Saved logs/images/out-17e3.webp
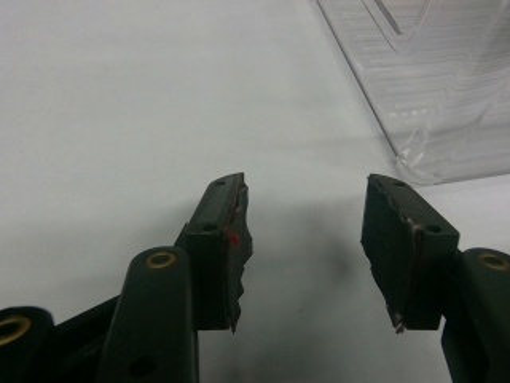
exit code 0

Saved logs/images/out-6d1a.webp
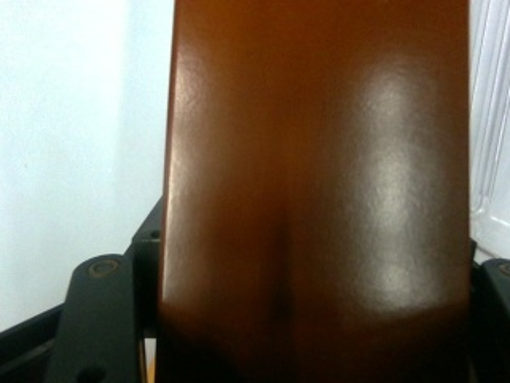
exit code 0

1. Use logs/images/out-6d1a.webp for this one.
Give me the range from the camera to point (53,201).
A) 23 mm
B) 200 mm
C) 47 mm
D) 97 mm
B
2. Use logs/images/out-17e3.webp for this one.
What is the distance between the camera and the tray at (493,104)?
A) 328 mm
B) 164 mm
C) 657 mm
B
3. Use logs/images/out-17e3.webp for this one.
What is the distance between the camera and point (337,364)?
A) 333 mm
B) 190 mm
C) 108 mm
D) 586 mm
C
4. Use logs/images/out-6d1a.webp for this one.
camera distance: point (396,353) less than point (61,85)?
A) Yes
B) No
A
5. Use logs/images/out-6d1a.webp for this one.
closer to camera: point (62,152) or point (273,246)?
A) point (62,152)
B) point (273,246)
B
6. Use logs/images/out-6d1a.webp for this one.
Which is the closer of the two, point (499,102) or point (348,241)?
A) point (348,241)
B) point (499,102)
A
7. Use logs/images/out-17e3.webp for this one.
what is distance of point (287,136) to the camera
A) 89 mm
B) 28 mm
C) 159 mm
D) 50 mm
C
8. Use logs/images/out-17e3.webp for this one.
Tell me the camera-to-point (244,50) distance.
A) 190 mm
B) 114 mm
A
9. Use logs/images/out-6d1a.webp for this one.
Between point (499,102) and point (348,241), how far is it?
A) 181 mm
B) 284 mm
A
